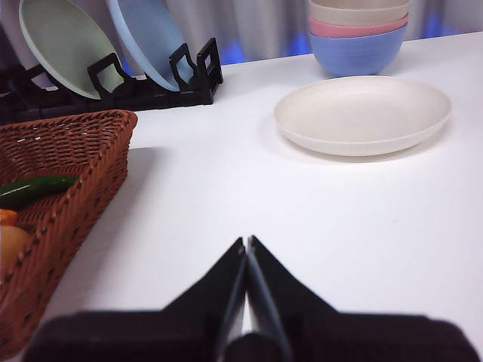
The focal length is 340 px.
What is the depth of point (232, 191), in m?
0.351
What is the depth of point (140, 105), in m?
0.595
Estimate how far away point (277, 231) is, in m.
0.289
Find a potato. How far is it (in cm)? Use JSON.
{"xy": [9, 244], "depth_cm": 23.4}
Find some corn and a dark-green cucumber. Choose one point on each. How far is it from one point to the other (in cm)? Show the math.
Corn: at (6, 217), depth ≈ 29.4 cm
Dark-green cucumber: at (33, 188), depth ≈ 35.0 cm
Difference across the image ≈ 2.6 cm
Depth difference = 35.0 − 29.4 = 5.6 cm
Straight-line distance = √(difference across the image² + depth difference²) = √(2.6² + 5.6²) = 6.2 cm
